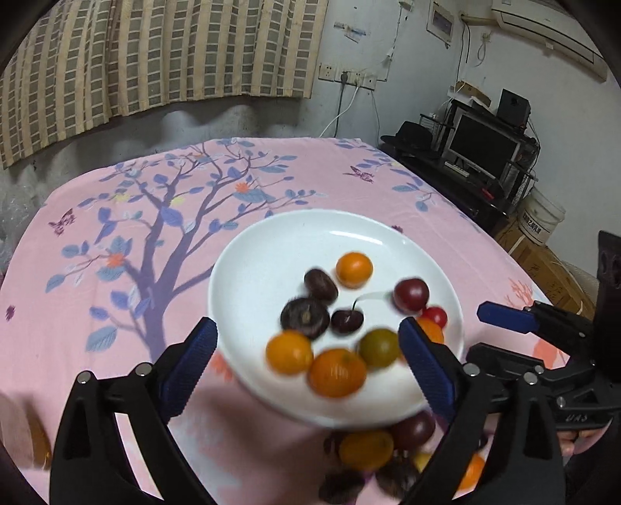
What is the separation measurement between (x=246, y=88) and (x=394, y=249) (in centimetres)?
85.1

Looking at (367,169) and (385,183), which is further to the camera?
(367,169)

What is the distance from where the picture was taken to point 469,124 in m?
1.053

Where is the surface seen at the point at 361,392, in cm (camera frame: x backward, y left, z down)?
(-17.1, -4.5, 11.2)

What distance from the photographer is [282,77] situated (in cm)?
73.2

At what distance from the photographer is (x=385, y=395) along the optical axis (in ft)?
0.553

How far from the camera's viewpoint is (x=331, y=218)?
0.312m

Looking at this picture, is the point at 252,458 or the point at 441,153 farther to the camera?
the point at 441,153

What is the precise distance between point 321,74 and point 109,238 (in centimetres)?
107.2

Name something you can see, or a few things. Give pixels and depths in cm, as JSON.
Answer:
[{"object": "pink tablecloth", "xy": [117, 272], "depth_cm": 21.9}, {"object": "cherry", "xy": [346, 321], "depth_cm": 19.7}]

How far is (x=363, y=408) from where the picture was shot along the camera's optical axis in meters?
0.153

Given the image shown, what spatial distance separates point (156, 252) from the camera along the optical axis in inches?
9.93

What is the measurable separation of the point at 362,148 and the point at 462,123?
1.082 m

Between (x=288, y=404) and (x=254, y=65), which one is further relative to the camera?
(x=254, y=65)

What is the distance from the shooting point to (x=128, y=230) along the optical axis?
0.268 meters

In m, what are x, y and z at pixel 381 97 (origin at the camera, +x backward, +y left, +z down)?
(-1.059, -0.409, -0.869)

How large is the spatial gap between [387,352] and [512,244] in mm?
1217

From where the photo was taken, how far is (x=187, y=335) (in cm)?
19.0
